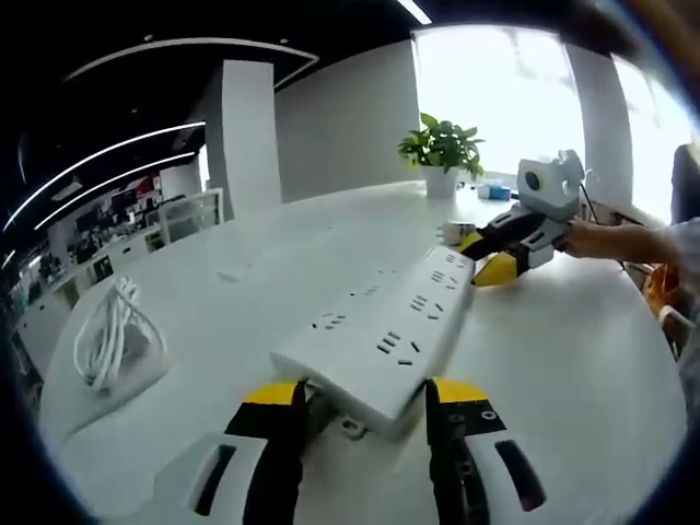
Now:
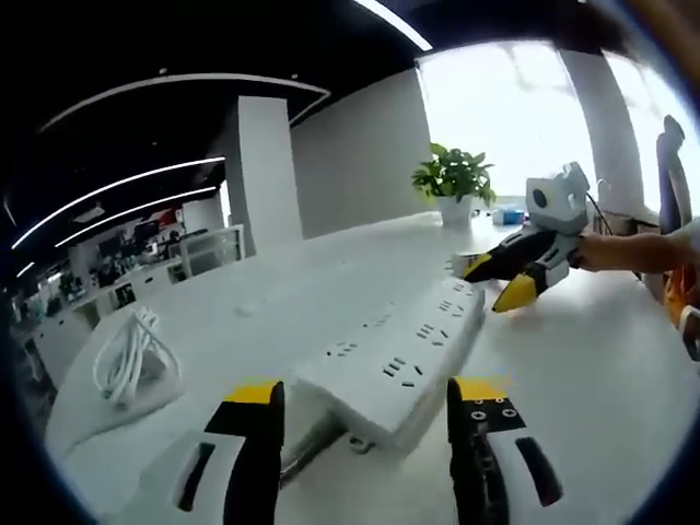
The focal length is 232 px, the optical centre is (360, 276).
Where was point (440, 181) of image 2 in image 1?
[427, 150]
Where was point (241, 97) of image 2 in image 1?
[226, 61]
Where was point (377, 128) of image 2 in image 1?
[365, 95]
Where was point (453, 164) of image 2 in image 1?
[442, 135]
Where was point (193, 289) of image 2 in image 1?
[172, 256]
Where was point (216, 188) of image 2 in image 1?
[194, 153]
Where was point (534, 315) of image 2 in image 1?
[524, 293]
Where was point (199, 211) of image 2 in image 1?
[177, 177]
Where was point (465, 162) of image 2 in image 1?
[455, 134]
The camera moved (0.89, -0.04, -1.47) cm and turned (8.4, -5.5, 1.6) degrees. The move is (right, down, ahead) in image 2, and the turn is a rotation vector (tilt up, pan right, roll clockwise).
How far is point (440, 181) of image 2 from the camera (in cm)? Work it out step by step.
Same point in image 1: (427, 150)
Lens distortion: too large to triangulate
Depth by eye ≈ 88.9 cm
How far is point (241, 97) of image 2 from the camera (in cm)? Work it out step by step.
Same point in image 1: (226, 61)
Lens distortion: too large to triangulate
Depth by eye ≈ 204.6 cm
